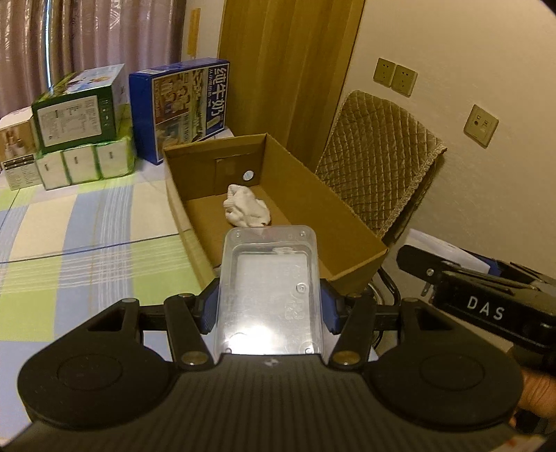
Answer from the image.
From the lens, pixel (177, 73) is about 0.501 meters away.
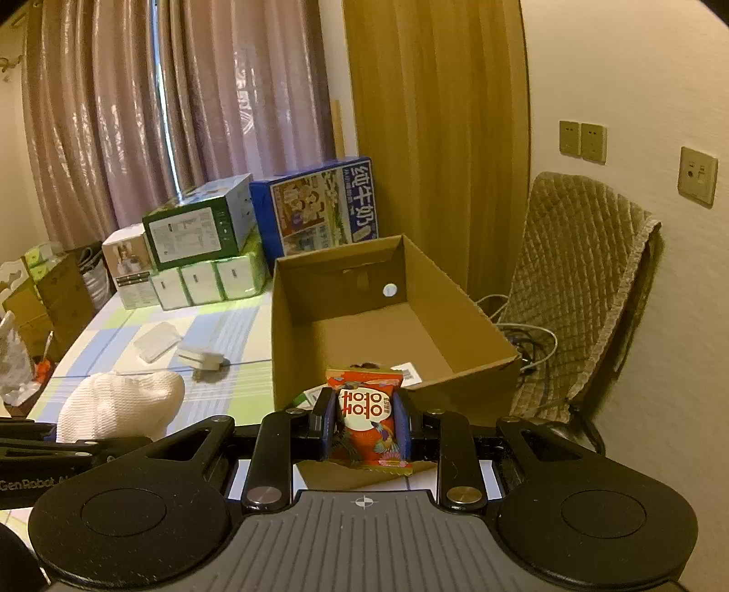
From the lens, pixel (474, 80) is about 0.713 meters away.
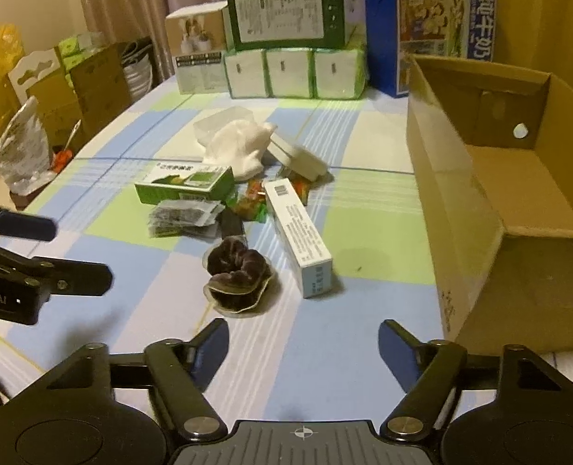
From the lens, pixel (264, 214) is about 0.375 meters away.
